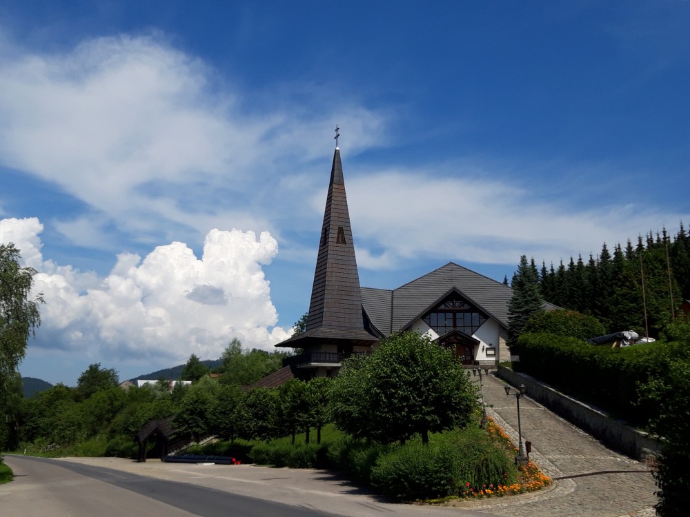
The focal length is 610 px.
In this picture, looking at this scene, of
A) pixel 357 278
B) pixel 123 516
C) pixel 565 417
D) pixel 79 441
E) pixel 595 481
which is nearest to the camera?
pixel 123 516

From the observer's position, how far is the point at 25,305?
2950 cm

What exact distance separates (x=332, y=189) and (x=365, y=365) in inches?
1237

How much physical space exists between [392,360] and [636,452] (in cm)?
860

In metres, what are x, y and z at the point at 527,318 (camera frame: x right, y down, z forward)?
(14.26, 4.66, 47.69)

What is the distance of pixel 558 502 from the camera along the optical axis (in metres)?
14.6

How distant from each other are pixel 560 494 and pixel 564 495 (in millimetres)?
122

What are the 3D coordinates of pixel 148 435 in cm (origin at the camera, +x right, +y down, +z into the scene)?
(-1311, 1182, 4075)

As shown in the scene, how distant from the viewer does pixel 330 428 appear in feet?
113

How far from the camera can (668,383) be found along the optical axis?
1029 cm

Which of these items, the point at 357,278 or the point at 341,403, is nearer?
the point at 341,403

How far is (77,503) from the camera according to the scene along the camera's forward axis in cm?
1694

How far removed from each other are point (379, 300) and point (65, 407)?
47878 mm

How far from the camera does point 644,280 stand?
57.2 m

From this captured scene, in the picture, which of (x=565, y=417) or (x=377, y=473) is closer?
(x=377, y=473)

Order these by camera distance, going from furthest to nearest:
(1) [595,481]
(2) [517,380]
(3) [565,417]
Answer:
(2) [517,380] > (3) [565,417] > (1) [595,481]

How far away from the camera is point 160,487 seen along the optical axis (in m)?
21.2

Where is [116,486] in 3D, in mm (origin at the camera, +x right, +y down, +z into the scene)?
(-8292, 8267, 22125)

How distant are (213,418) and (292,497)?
21.4m

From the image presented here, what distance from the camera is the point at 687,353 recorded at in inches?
400

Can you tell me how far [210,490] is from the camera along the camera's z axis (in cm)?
1953

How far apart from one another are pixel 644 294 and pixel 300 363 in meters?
28.9

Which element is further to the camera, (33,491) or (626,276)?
(626,276)
